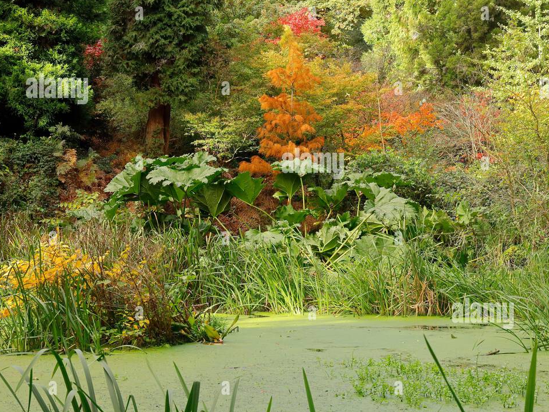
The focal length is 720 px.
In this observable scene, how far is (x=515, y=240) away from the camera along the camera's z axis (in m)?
7.53

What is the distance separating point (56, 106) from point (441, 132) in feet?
24.6

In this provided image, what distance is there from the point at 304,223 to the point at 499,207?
2.19 m

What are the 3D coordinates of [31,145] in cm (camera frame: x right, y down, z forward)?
(-436, -109, 1316)

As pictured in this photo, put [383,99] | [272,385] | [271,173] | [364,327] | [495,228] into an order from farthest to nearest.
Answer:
[383,99] > [271,173] > [495,228] > [364,327] > [272,385]

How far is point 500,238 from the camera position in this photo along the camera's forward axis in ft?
24.0

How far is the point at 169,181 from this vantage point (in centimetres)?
746

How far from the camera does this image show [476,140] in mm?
12009

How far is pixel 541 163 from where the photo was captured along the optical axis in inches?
304

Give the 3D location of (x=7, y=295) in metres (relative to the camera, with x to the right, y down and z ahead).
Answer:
(-1.72, 0.58, 4.75)

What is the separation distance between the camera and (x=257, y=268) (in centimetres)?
706

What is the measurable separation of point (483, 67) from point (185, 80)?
686 centimetres

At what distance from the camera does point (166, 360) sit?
381cm

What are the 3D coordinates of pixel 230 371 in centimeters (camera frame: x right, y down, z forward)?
(-21, 79, 347)

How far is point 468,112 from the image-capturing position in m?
10.7

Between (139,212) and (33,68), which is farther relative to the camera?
(33,68)

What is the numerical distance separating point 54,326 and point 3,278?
0.94 metres

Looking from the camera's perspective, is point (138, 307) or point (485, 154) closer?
point (138, 307)

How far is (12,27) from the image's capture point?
44.8ft

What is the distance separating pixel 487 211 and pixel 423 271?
7.18ft

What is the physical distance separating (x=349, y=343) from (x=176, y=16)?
1107 centimetres

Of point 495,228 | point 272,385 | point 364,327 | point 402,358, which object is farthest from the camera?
point 495,228

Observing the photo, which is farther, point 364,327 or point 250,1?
point 250,1
